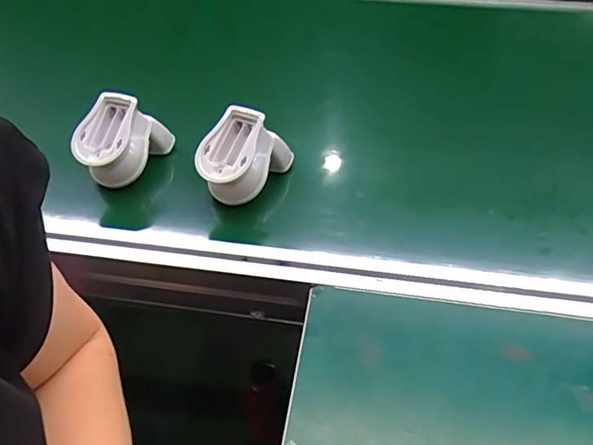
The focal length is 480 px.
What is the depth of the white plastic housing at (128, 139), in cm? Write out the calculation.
Edge pixels: (101, 92), (165, 154)
Physical size ≈ 10.2 cm
Size in pixels = √((165 − 101)² + (154 − 92)²) = 89 px
Depth = focal length × physical size ÷ size in pixels = 480 × 10.2 ÷ 89 = 55.0 cm
